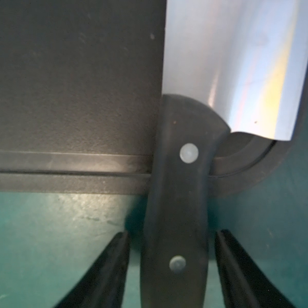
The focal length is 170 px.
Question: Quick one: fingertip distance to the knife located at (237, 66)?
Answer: 9.2 centimeters

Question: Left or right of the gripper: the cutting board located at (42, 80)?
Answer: left

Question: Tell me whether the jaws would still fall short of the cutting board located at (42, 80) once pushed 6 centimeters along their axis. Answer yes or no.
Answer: no

